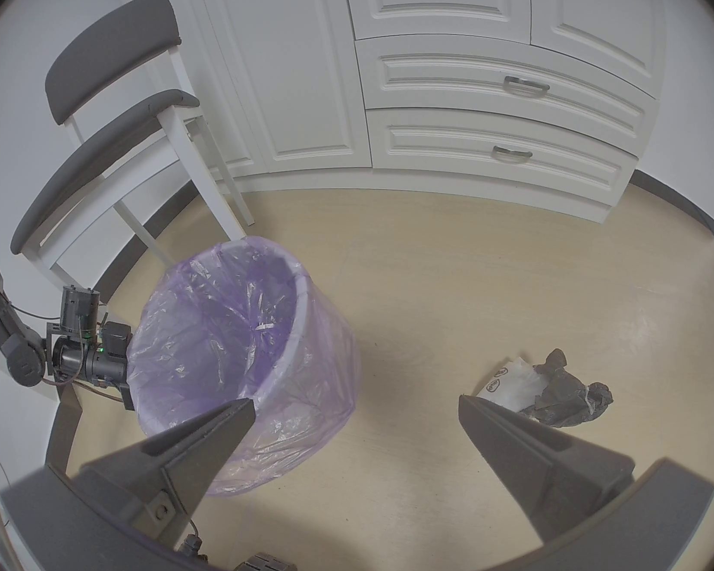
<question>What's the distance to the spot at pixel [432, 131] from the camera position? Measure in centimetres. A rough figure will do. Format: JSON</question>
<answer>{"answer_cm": 51}</answer>
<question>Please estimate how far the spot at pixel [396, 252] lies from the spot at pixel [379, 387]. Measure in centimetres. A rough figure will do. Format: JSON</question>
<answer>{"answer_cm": 31}</answer>
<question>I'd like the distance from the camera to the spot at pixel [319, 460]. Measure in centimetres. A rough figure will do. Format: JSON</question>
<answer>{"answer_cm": 30}</answer>
